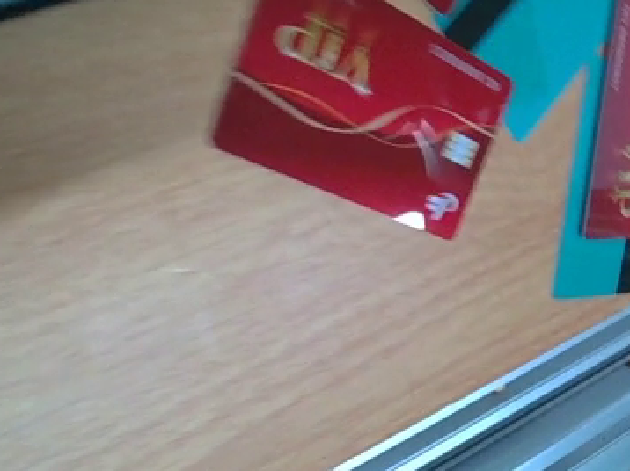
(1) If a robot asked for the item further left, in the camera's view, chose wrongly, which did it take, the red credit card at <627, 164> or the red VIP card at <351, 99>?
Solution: the red credit card
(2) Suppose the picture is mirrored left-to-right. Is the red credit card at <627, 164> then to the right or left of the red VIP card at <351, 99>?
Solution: left
